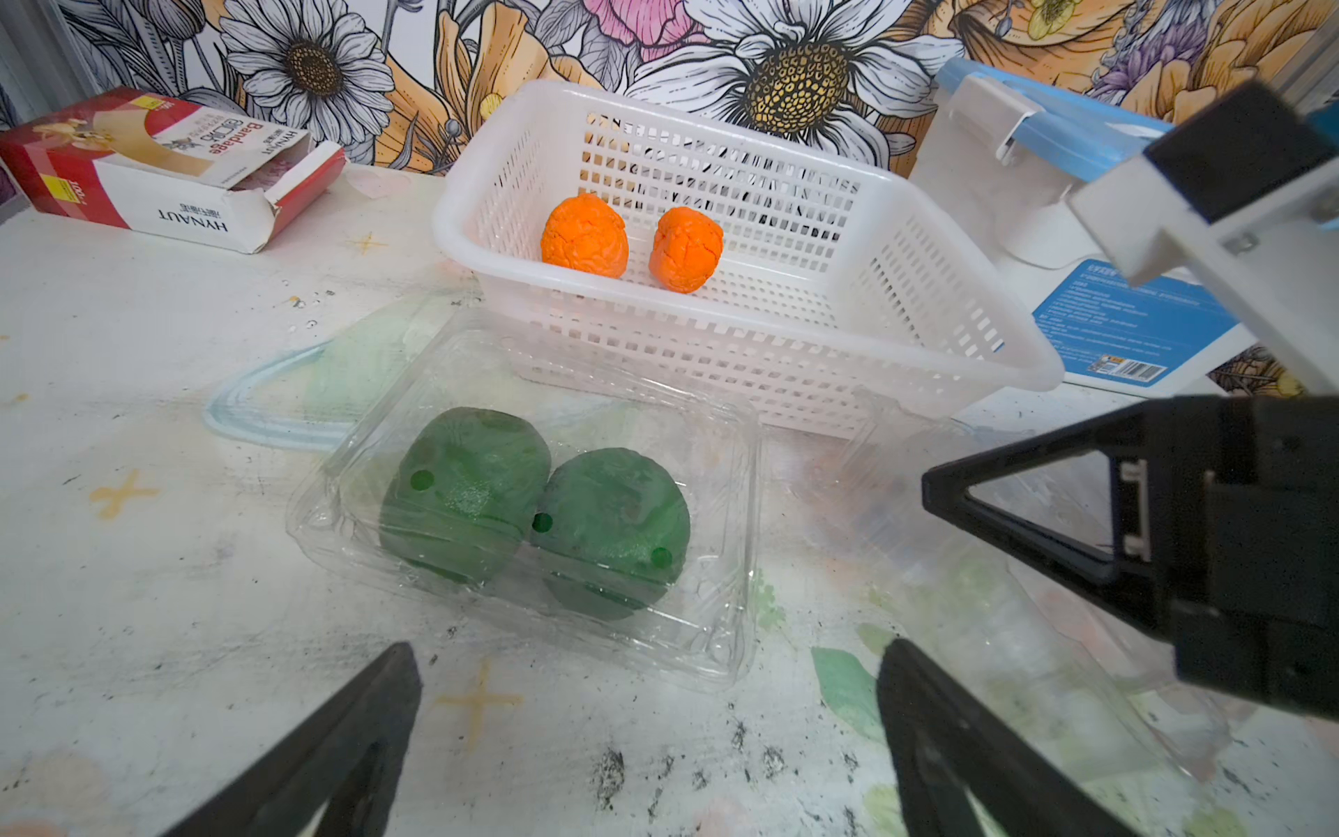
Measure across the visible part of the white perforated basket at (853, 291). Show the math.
Actual span ~ 34.2 cm
Edges: (446, 181), (1061, 368)
Span in the image = sqrt((1061 - 446)**2 + (368 - 181)**2) = 643 px
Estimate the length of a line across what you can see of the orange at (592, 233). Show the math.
Actual span ~ 6.0 cm
Edges: (546, 223), (627, 241)
Span in the image = sqrt((627 - 546)**2 + (241 - 223)**2) = 83 px
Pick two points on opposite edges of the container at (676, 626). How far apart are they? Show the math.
Actual span ~ 22.5 cm
Edges: (356, 426), (753, 552)
Span in the image = sqrt((753 - 356)**2 + (552 - 426)**2) = 417 px
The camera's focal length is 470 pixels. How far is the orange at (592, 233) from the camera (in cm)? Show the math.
Depth = focal length * actual span / span in the image = 470 * 6.0 / 83 = 34.0 cm
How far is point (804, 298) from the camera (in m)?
0.448
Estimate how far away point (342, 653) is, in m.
0.189
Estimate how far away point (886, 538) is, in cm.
28.3
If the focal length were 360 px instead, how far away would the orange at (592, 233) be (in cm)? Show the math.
Depth = focal length * actual span / span in the image = 360 * 6.0 / 83 = 26.0 cm
